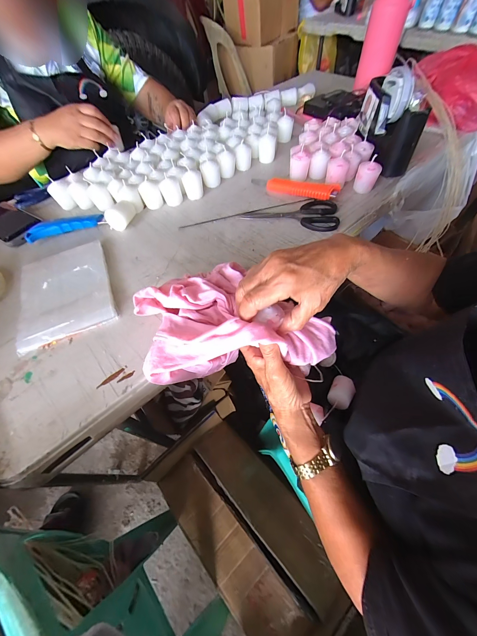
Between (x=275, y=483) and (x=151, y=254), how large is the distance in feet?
2.142

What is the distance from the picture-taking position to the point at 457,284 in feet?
0.928

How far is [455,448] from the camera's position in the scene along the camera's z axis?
17.3 centimetres

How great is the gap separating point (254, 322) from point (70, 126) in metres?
0.636

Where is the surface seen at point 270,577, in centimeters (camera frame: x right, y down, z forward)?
(7.0, 56.4, 54.7)

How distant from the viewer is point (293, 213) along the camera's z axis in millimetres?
444

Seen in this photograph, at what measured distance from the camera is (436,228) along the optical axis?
0.635 metres

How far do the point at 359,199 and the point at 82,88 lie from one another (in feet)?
2.578

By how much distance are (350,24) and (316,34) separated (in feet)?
0.818

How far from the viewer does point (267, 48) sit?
162.2 cm

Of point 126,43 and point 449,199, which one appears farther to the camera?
point 126,43

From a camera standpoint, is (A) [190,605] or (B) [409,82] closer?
(B) [409,82]

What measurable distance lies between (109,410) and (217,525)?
1.716ft

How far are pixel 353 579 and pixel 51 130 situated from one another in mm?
899

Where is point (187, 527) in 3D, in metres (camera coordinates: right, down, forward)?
(-0.130, 0.529, 0.635)

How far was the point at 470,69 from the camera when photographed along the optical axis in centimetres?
52.7

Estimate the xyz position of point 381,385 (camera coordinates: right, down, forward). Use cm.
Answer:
(14.8, 7.0, 26.1)

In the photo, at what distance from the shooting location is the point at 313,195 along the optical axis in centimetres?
45.9

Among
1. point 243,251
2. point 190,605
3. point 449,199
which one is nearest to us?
point 243,251

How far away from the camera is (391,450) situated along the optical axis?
21.6 centimetres

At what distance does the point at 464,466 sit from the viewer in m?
0.164

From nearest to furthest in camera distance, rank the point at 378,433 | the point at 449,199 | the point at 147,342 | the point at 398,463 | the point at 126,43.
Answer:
the point at 398,463 → the point at 378,433 → the point at 147,342 → the point at 449,199 → the point at 126,43

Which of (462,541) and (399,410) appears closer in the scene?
(462,541)
